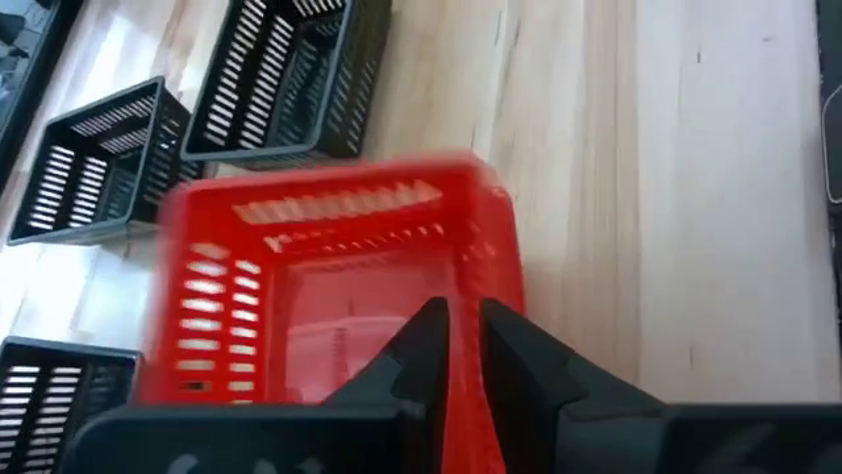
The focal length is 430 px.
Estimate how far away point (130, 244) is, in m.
0.359
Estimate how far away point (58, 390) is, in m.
0.312
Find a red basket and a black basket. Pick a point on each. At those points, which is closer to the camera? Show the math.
Red basket: pixel (311, 254), depth ≈ 21.1 cm
Black basket: pixel (287, 90), depth ≈ 31.8 cm
Compare the depths: 21.1 < 31.8
Closer to the camera: red basket
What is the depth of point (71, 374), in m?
0.317
